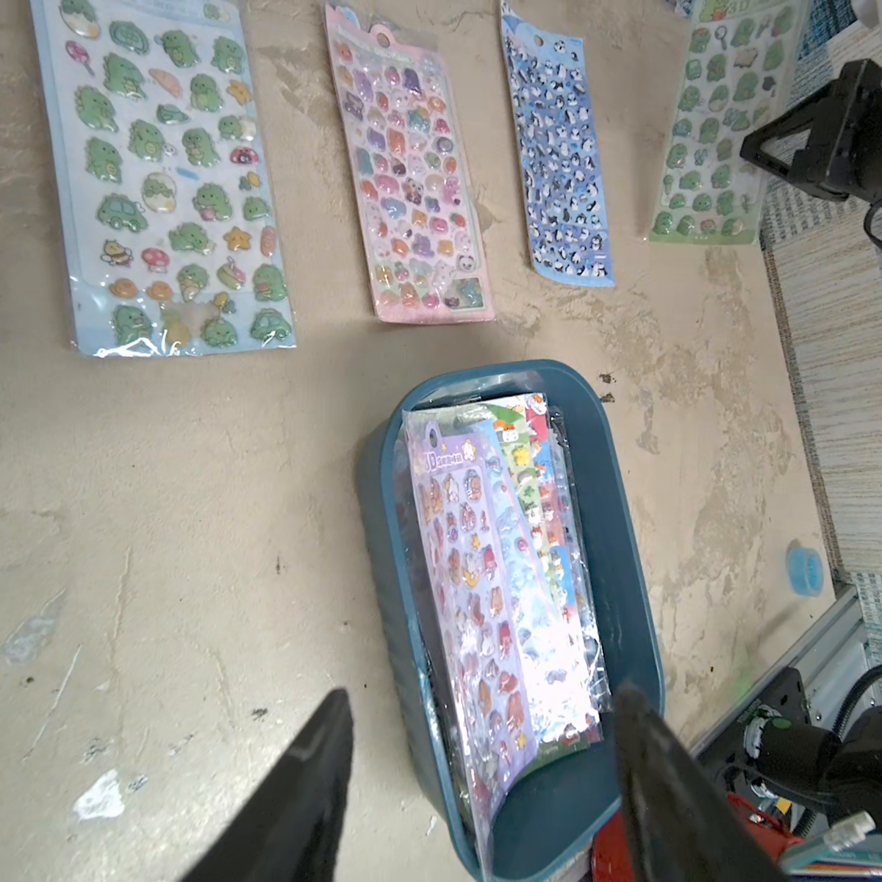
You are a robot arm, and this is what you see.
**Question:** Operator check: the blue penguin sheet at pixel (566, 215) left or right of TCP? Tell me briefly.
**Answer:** Hmm, right.

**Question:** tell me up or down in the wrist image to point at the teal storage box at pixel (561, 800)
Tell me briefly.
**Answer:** That's a move down.

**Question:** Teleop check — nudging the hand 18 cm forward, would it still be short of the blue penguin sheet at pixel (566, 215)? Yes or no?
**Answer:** yes

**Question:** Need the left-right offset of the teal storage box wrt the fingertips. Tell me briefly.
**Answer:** Should be 4.3 cm to the right.

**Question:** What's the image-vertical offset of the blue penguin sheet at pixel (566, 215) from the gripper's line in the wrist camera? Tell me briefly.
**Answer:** Nudge it 5.0 cm up.

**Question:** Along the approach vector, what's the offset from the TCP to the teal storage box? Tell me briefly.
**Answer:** The teal storage box is 10.0 cm ahead.

